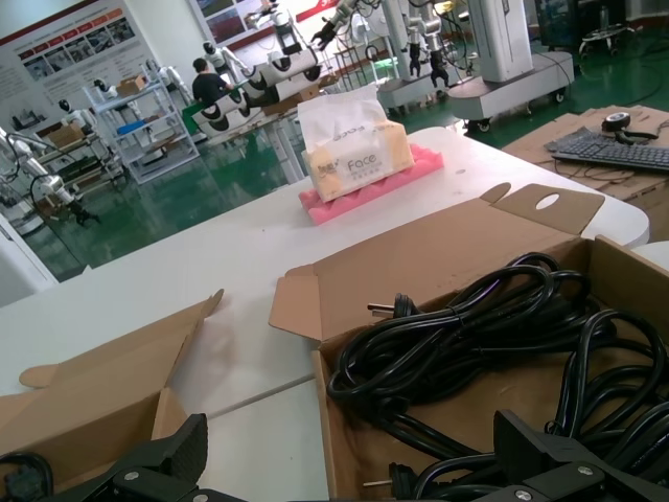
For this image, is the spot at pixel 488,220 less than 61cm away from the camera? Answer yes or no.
Yes.
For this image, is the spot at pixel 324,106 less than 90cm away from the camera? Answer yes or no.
Yes.
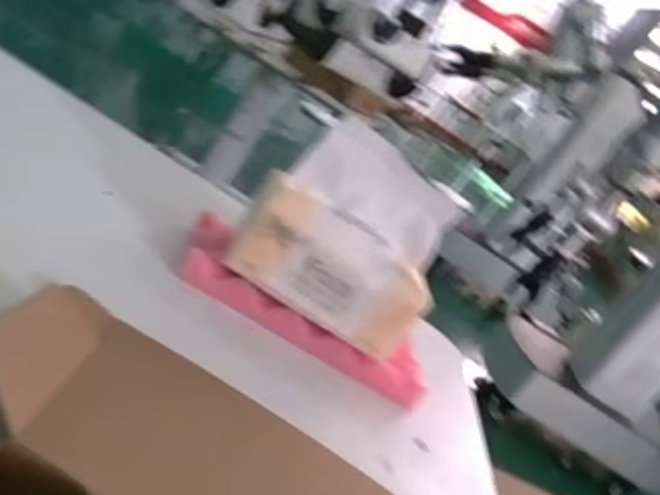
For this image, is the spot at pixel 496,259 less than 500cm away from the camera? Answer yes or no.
Yes.
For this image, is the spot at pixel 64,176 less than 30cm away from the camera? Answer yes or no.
No.
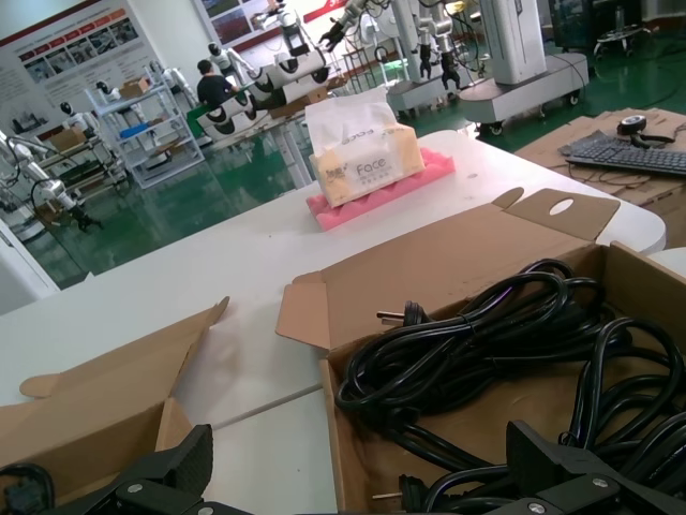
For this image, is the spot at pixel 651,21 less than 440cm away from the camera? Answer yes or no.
Yes.
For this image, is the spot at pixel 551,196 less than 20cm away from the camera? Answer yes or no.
No.
